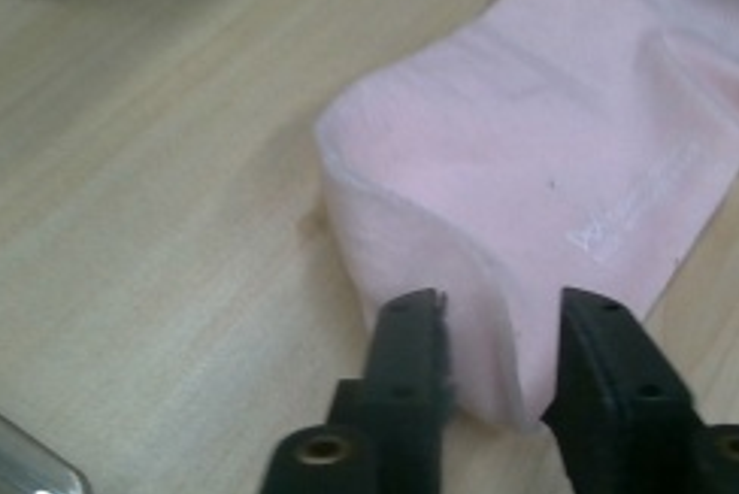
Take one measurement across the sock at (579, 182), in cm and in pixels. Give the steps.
True size ≈ 7.8 cm
Endpoints: (443, 40), (669, 276)
Apparent size = √((669 - 443)² + (276 - 40)²) = 327 px
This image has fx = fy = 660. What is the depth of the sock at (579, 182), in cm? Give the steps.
Distance from the camera = focal length · true size / apparent size = 660 · 7.8 / 327 = 15.7 cm
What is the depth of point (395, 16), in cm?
16.4
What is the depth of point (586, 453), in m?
0.084
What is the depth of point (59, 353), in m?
0.108
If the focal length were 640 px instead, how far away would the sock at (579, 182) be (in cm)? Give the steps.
Distance from the camera = focal length · true size / apparent size = 640 · 7.8 / 327 = 15.3 cm
